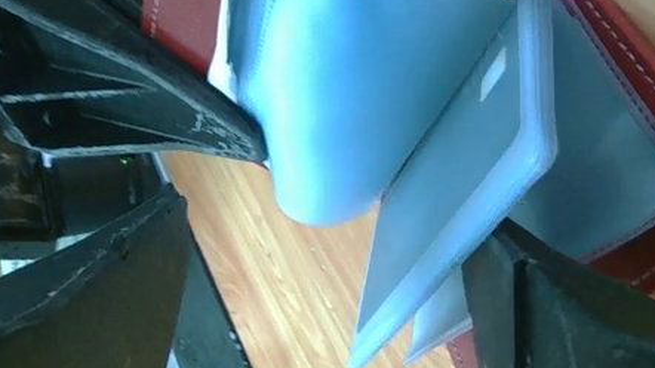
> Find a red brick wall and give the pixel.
I can't see the red brick wall here.
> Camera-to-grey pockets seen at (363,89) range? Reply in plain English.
The depth is 14.0 centimetres.
